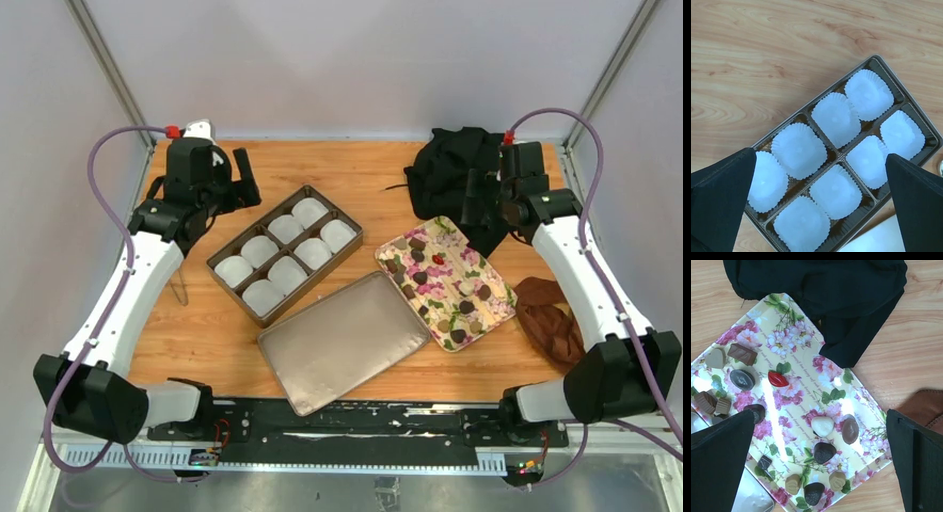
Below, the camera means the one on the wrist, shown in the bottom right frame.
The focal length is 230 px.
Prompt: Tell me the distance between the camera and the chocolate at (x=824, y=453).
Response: 0.330 meters

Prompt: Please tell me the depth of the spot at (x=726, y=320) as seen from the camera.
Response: 0.337 meters

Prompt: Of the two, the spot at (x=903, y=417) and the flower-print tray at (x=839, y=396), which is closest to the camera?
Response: The spot at (x=903, y=417)

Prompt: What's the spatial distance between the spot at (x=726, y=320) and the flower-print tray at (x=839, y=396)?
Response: 0.200 meters

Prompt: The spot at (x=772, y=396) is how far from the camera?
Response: 0.341 meters

